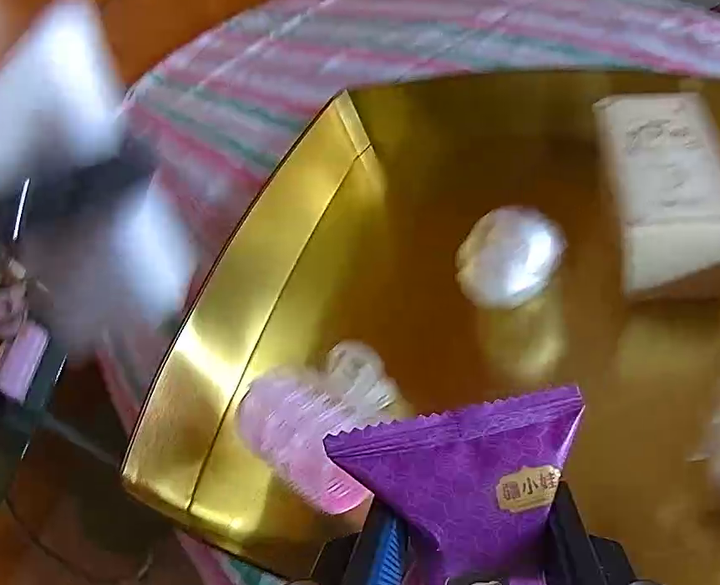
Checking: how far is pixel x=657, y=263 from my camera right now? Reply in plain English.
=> Measured from the camera, pixel x=657, y=263 is 186 millimetres away.
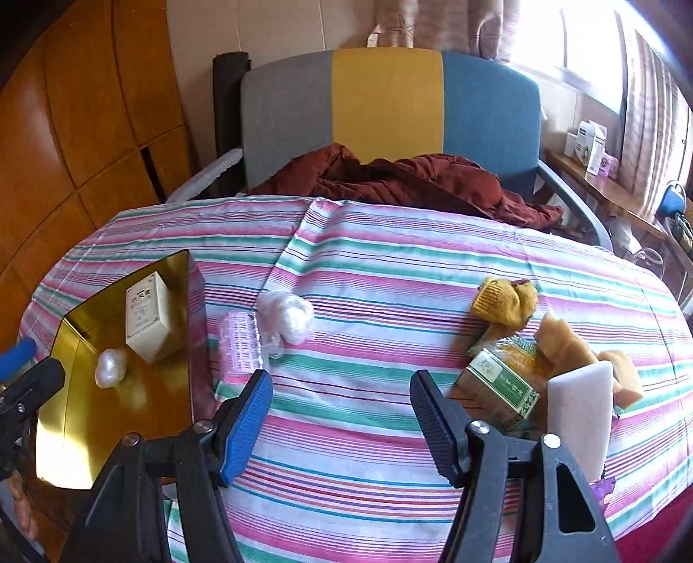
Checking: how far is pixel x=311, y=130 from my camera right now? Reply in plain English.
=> Measured from the camera, pixel x=311, y=130 is 802 millimetres away.
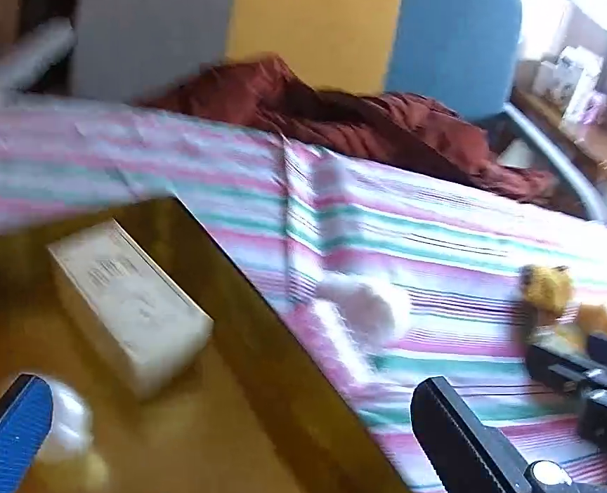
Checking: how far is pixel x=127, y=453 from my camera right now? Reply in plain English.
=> Measured from the camera, pixel x=127, y=453 is 211 millimetres away.
